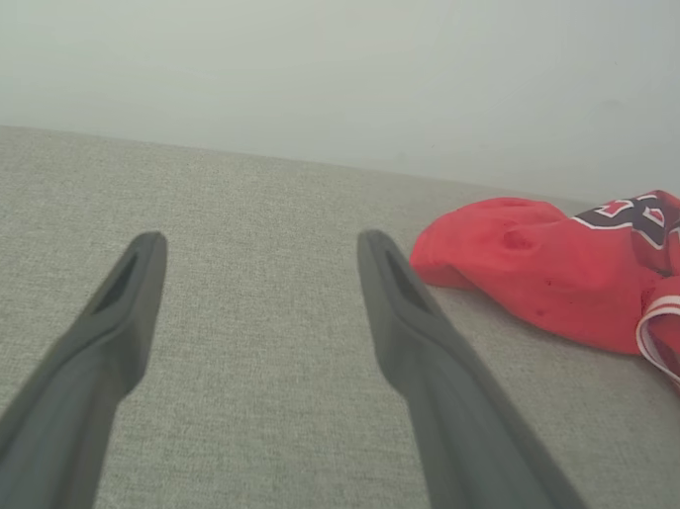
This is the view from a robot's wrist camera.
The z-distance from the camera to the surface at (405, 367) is 8 cm.
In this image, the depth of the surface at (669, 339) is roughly 30 cm.
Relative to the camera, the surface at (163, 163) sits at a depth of 41 cm.
